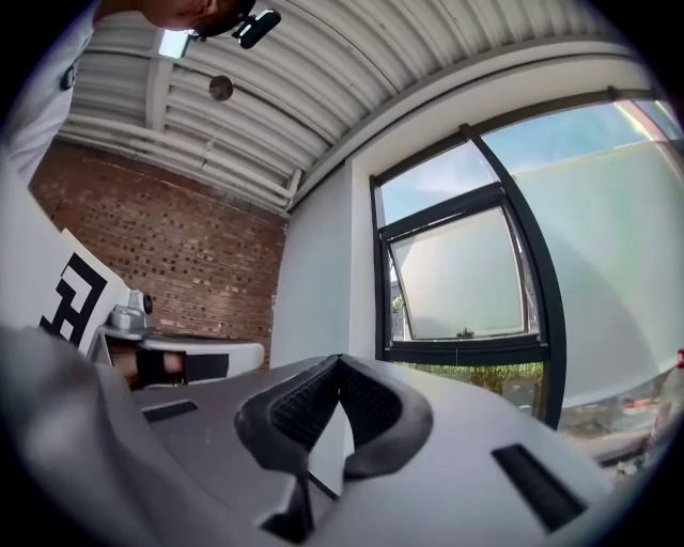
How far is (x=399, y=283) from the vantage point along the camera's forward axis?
1.205 m

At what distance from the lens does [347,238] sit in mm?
1046

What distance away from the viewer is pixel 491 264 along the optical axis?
791 mm

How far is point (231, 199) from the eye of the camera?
5.077 feet

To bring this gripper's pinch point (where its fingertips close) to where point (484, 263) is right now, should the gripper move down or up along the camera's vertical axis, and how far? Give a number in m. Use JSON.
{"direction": "up", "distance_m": 0.130}

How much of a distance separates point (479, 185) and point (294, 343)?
176.1 centimetres

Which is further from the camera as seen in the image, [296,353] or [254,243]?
[254,243]

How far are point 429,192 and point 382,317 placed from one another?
0.993m

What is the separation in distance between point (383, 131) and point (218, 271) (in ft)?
6.432

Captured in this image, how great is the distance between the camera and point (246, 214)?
65.15 inches

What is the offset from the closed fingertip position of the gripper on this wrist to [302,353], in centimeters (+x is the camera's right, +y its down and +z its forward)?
(-27.2, 51.1, 98.9)

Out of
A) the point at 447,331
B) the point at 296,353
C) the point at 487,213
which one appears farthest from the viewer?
the point at 296,353

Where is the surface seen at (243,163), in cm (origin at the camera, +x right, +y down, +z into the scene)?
(-116.4, -132.5, 152.0)

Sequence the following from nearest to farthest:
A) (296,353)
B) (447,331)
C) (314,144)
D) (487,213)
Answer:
(487,213), (447,331), (296,353), (314,144)

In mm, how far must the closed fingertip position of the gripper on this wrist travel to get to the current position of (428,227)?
1106

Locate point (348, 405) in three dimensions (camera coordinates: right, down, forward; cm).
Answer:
(0.5, 8.6, 9.0)

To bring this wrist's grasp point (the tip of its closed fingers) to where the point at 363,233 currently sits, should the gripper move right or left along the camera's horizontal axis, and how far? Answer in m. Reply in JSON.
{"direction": "right", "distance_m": 0.168}

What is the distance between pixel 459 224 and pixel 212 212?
2.212 metres

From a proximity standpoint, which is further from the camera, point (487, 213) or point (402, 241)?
point (402, 241)

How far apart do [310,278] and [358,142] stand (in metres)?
1.282

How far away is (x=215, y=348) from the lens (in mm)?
94

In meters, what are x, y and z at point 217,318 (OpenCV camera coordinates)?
(-1.153, 0.404, 1.267)

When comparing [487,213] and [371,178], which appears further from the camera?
[371,178]

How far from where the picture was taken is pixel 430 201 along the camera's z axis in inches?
41.26

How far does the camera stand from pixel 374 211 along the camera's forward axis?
51.02 inches

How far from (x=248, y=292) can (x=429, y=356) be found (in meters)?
1.648

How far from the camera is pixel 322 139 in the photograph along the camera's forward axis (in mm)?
1391
